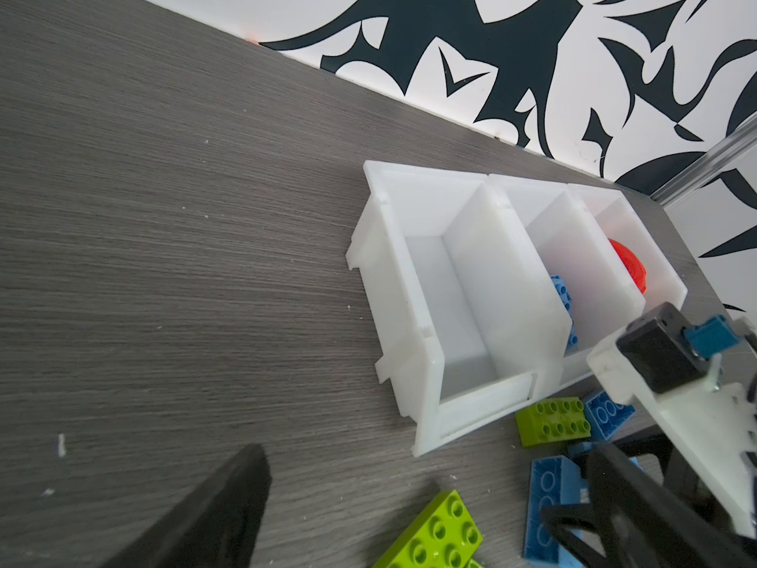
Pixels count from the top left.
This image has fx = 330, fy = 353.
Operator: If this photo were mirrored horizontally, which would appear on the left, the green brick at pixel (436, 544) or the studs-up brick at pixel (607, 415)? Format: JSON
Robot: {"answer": "the studs-up brick"}
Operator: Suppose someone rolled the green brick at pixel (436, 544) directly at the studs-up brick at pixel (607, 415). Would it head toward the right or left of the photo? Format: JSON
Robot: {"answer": "right"}
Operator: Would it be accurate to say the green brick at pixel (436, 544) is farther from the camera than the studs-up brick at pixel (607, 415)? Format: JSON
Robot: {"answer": "no"}
